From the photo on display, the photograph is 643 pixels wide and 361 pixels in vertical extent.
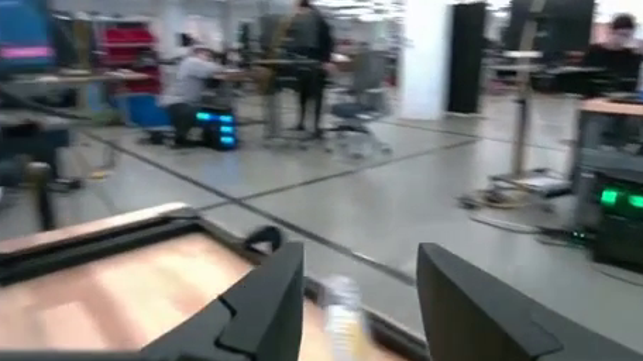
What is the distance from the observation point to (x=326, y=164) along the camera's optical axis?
458.5 cm

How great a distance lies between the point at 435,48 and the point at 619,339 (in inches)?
196.22

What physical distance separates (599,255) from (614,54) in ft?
4.310

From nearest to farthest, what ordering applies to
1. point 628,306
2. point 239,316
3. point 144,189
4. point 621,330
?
point 239,316
point 621,330
point 628,306
point 144,189

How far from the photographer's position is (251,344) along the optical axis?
0.200ft

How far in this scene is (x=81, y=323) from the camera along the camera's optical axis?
53.7 cm

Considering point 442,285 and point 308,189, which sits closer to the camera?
point 442,285

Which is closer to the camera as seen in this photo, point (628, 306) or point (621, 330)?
point (621, 330)

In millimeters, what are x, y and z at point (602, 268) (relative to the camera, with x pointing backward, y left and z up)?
(-2509, -1544, -483)

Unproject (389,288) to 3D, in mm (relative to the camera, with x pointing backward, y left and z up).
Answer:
(-2313, -344, -544)

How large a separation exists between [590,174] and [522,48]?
106.8 centimetres

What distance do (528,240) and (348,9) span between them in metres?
4.136

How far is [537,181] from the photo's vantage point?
349.9 cm

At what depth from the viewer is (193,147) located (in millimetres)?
5285

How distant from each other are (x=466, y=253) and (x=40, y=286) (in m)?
2.445

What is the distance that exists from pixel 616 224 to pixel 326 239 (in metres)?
1.648

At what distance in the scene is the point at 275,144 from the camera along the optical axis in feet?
17.663

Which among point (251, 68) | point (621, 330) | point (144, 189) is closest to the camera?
point (621, 330)

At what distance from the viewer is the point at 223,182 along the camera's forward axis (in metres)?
4.020

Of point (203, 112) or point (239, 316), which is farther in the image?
point (203, 112)

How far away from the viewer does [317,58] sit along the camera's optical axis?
16.188ft

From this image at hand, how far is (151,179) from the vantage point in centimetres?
410.4

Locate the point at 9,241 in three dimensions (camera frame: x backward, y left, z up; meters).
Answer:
(-0.733, 0.508, -0.100)
